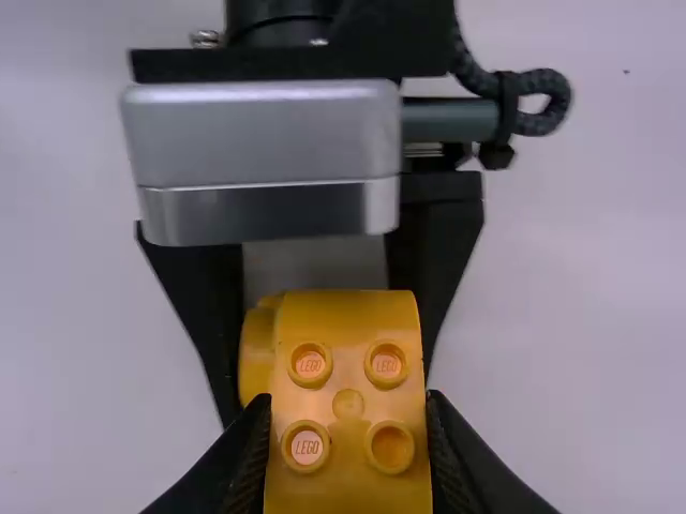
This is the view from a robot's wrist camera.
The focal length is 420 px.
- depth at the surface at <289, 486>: 3 inches
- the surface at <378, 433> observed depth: 3 inches
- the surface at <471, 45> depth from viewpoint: 11 inches
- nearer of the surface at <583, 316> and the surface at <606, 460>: The surface at <606, 460>
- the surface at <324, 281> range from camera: 7 inches
